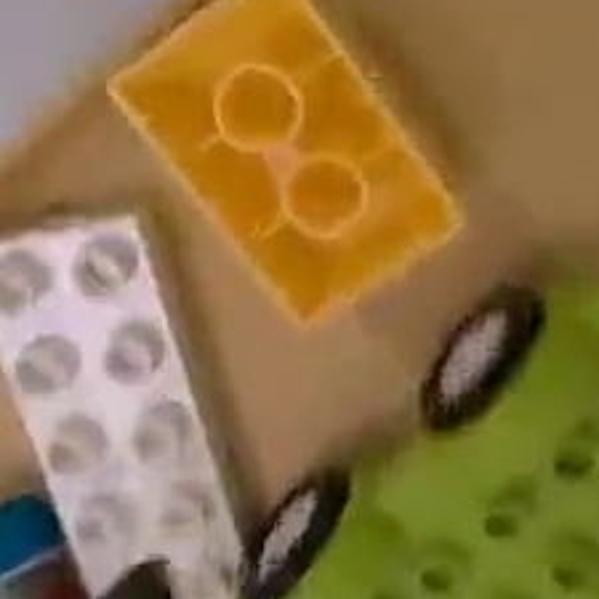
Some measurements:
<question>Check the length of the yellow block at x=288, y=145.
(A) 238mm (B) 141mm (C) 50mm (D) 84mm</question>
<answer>(C)</answer>
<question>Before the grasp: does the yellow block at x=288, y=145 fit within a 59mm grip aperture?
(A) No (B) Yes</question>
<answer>(B)</answer>
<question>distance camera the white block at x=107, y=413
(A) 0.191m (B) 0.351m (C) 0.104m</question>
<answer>(A)</answer>
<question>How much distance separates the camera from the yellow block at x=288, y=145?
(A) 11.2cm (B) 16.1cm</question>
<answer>(B)</answer>
